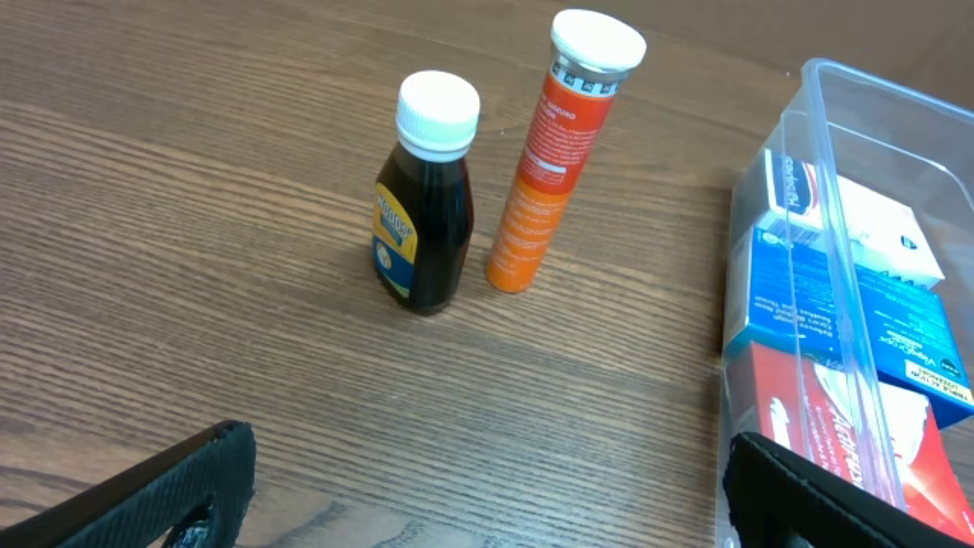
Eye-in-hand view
> Which vertical image direction gets the gripper out of the way of the container at <871, 131>?
down
> In terms of horizontal position, is the gripper to the right of the dark bottle? True or false?
True
> Would getting the dark bottle to the container at <871, 131> involve moving it closer to the camera or farther from the camera?
farther
